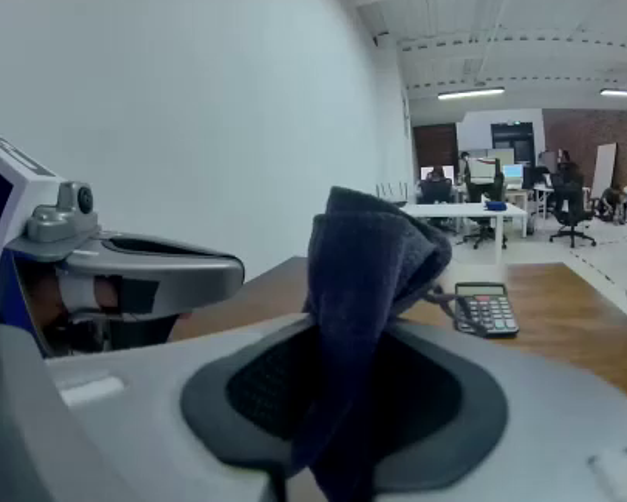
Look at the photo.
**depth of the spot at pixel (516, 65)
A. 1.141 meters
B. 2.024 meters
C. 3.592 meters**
B

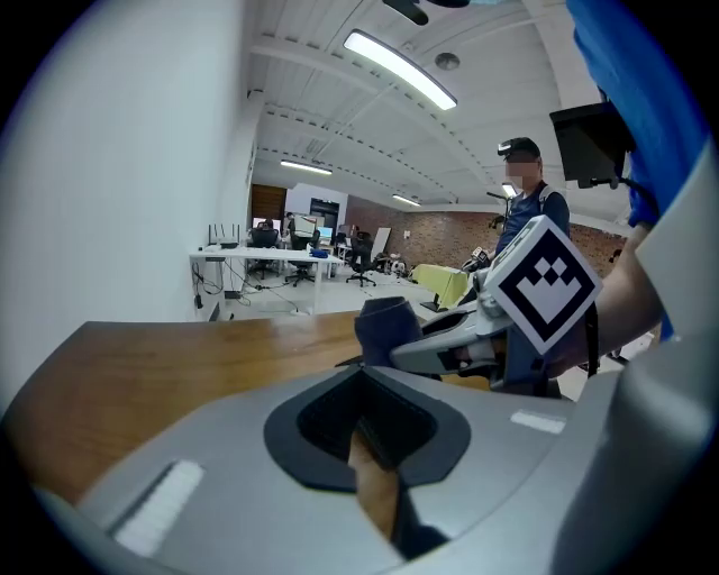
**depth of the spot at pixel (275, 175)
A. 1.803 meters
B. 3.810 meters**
B

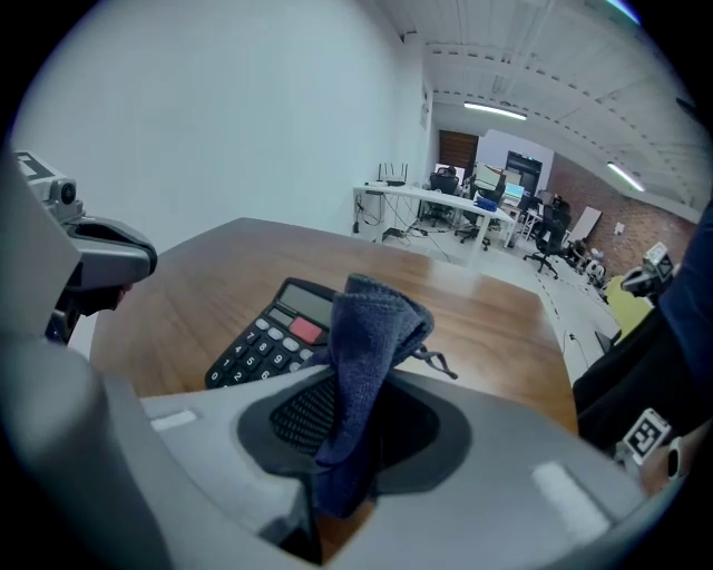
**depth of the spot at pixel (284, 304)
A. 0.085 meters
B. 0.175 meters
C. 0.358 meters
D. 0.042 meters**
B

